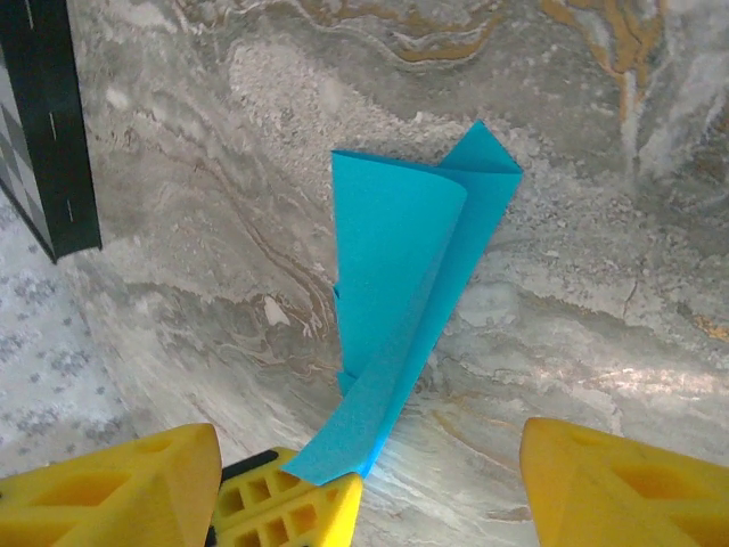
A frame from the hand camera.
Left or right: where is the paper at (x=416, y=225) relative to the jaws? -> Right
Find the distance between the paper and the camera. A rough figure will do. -> 152 mm
Fingertips to the checkered board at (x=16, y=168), what's the distance? A rough figure will do. -> 424 mm
